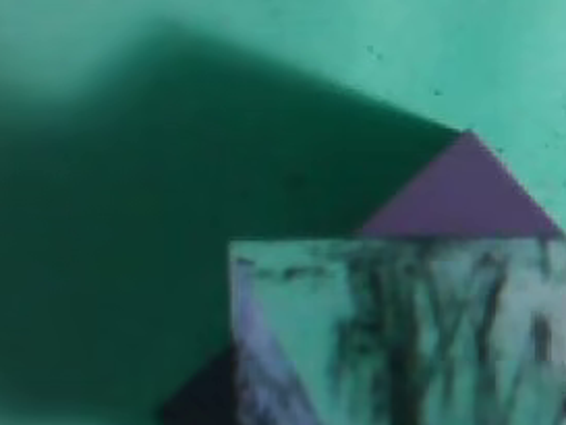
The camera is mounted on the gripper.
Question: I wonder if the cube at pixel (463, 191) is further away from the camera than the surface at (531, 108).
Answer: no

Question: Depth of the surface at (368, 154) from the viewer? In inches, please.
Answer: 8.3 inches, roughly.

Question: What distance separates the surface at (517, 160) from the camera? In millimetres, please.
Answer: I'd estimate 205 millimetres.

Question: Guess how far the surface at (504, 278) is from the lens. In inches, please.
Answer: It's roughly 4.5 inches from the lens.

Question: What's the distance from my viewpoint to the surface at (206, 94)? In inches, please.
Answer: That's 8.5 inches.

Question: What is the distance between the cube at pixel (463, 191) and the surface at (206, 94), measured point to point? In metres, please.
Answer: ~0.078 metres

